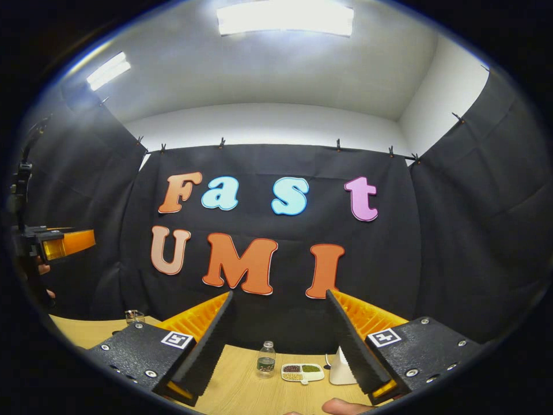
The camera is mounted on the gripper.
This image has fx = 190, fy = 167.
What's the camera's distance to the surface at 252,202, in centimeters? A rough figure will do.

86 centimeters

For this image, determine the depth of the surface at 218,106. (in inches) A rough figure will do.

85 inches

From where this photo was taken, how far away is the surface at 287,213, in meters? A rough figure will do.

0.83 meters

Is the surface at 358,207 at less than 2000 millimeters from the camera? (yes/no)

Yes

